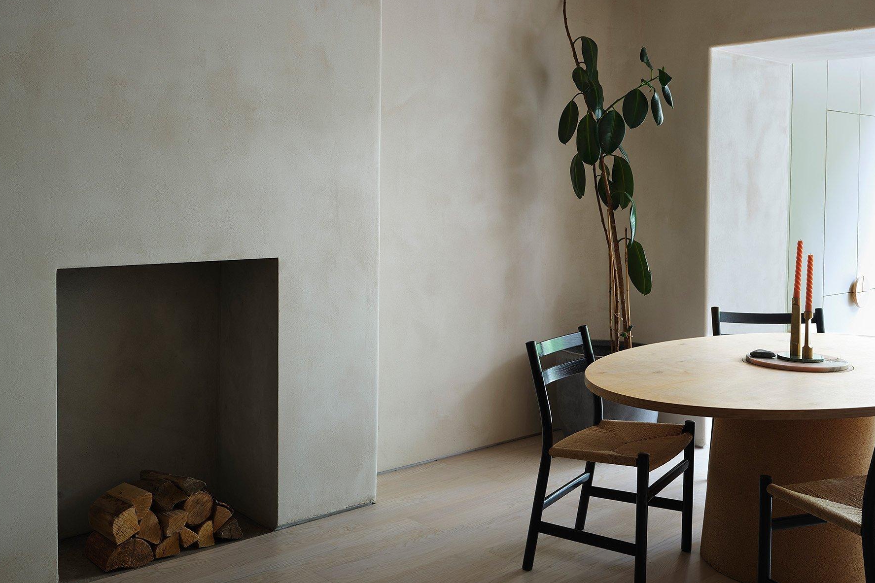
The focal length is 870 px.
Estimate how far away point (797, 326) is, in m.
3.312
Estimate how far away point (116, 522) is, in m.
3.344
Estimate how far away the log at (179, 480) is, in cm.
364.3
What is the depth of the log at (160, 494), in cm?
359.2
